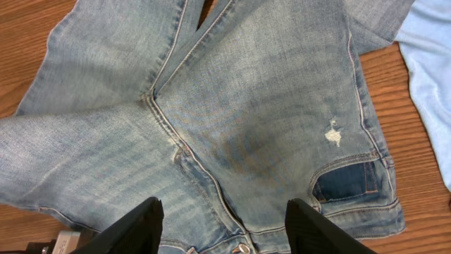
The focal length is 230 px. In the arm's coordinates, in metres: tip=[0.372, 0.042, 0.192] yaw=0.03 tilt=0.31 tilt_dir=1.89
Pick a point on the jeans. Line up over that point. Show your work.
Jeans: at (212, 117)
Where the gripper would land: (238, 134)
Gap right in the image ≈ -0.031 m
Gap up in the image ≈ 0.021 m
Image right, in the arm's axes = (cos(yaw), sin(yaw)) = (cos(0.03), sin(0.03)) = (1.000, 0.030)
Image up, in the arm's axes = (-sin(yaw), cos(yaw)) = (-0.030, 1.000)
Move = gap right × image right + gap up × image up = -0.031 × (1.000, 0.030) + 0.021 × (-0.030, 1.000) = (-0.032, 0.020) m
New position = tip + move = (0.372, 0.042) + (-0.032, 0.020) = (0.340, 0.062) m
Length of the move = √((-0.032)² + 0.020²) = 0.038 m
Lined up before the move (within 0.02 m)? 0.038 ≥ 0.02, so no
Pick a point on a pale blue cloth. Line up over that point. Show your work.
Pale blue cloth: at (423, 36)
Where the gripper would land: (238, 134)
Gap right in the image ≈ 0.199 m
Gap up in the image ≈ 0.113 m
Image right, in the arm's axes = (cos(yaw), sin(yaw)) = (cos(0.03), sin(0.03)) = (1.000, 0.030)
Image up, in the arm's axes = (-sin(yaw), cos(yaw)) = (-0.030, 1.000)
Move = gap right × image right + gap up × image up = 0.199 × (1.000, 0.030) + 0.113 × (-0.030, 1.000) = (0.196, 0.119) m
New position = tip + move = (0.372, 0.042) + (0.196, 0.119) = (0.568, 0.161) m
Length of the move = √(0.196² + 0.119²) = 0.229 m
Lined up before the move (within 0.02 m)? 0.229 ≥ 0.02, so no
